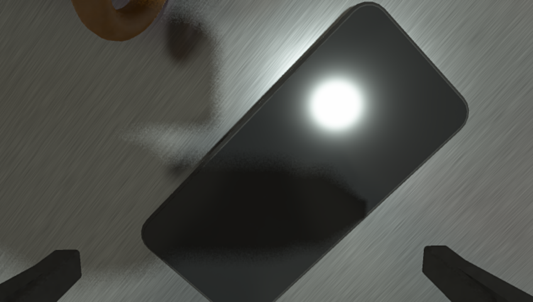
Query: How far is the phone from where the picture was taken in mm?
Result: About 145 millimetres.
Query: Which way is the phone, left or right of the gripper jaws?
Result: Right.
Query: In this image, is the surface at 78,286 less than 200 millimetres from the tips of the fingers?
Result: Yes.
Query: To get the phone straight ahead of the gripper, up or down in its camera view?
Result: Up.
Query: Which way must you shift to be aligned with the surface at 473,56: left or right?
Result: Right.
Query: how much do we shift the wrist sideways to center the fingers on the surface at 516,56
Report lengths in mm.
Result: Right 119 millimetres.
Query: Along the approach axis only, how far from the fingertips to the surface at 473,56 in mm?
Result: About 54 millimetres.
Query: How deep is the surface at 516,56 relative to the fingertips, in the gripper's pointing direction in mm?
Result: About 53 millimetres.
